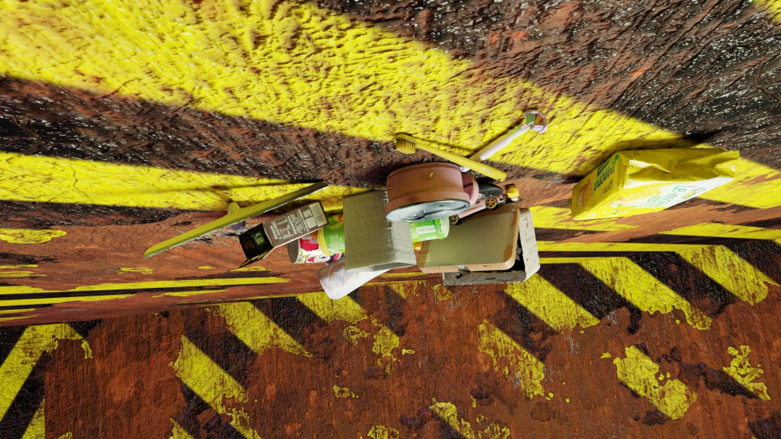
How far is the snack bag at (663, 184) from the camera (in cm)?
84.5
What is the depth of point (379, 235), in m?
0.823
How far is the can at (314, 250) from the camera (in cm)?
109.7
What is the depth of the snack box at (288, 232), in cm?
87.2
